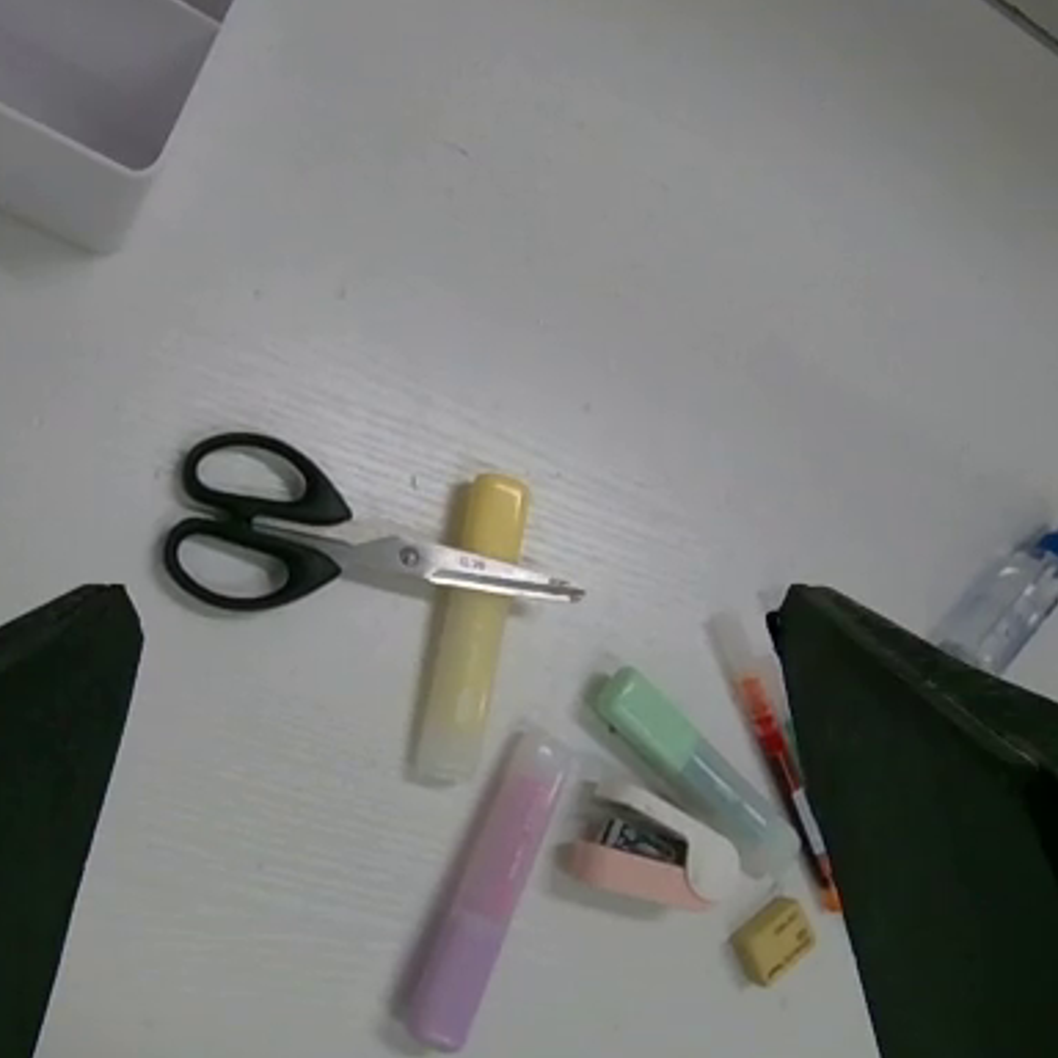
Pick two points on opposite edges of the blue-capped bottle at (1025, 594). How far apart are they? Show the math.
Real size ≈ 3.4 cm
Endpoints: (995, 569), (1048, 613)
Size in pixels = √((1048 − 995)² + (613 − 569)²) = 69 px
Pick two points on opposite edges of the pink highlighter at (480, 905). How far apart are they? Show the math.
Real size ≈ 11.6 cm
Endpoints: (427, 1042), (547, 737)
Size in pixels = √((547 − 427)² + (1042 − 737)²) = 328 px
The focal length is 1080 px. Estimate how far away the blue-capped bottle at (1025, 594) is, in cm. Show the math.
Distance = focal length × real size / size in pixels = 1080 × 3.4 / 69 = 53.2 cm
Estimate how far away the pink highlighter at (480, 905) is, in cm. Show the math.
Distance = focal length × real size / size in pixels = 1080 × 11.6 / 328 = 38.2 cm
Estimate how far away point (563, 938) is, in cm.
41.9
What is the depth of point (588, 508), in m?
0.459
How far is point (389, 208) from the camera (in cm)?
44.1
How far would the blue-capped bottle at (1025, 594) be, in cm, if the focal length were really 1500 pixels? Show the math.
Distance = focal length × real size / size in pixels = 1500 × 3.4 / 69 = 73.9 cm
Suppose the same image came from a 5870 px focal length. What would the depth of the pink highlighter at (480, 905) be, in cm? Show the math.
Distance = focal length × real size / size in pixels = 5870 × 11.6 / 328 = 207.6 cm
